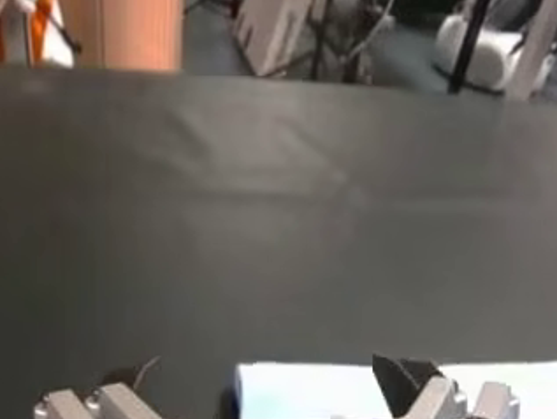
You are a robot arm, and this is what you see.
the surface at (60, 34) depth (from camera): 104.9 cm
proximity winner the surface at (213, 279) vs the surface at (352, 147): the surface at (213, 279)
the surface at (266, 287) camera distance: 30.6 cm
farther item, the surface at (213, 11) vs the surface at (297, 310): the surface at (213, 11)
the surface at (266, 287)–the surface at (352, 147) distance: 19.2 cm
Euclidean the surface at (297, 310)–the surface at (213, 279): 4.8 cm
camera range to the surface at (533, 217): 40.8 cm
